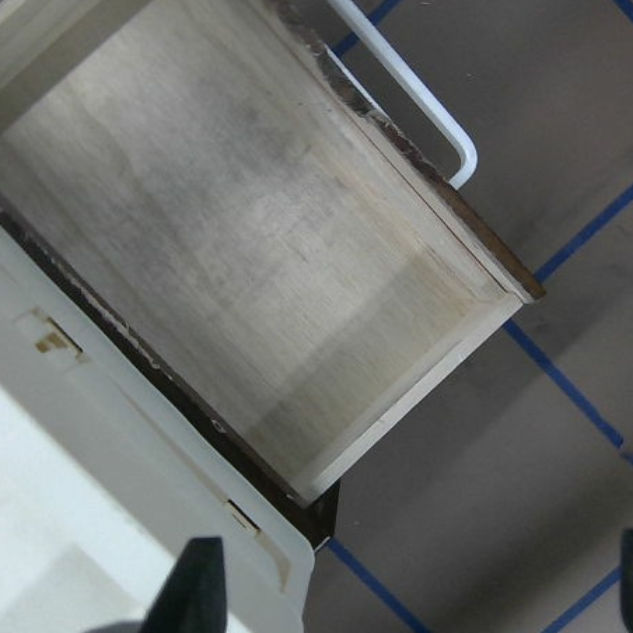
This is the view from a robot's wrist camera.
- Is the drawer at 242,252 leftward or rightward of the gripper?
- left
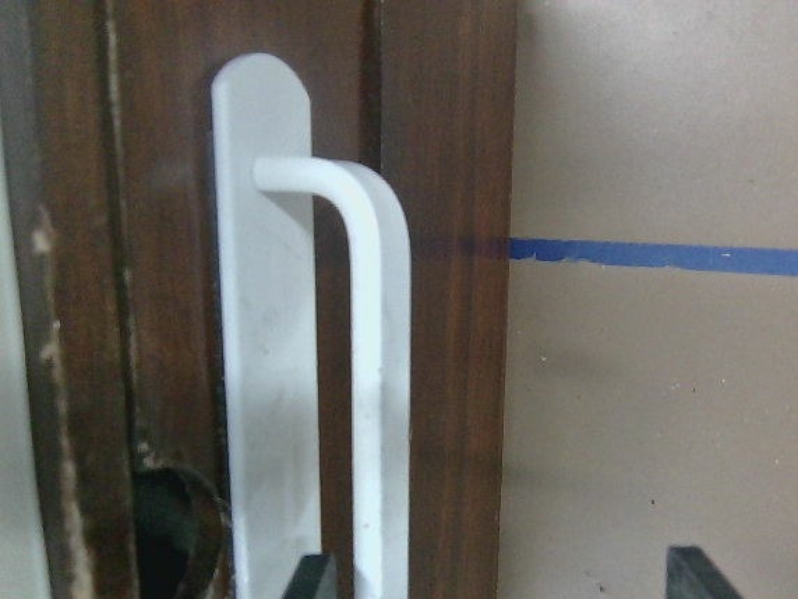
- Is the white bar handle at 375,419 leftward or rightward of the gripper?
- left
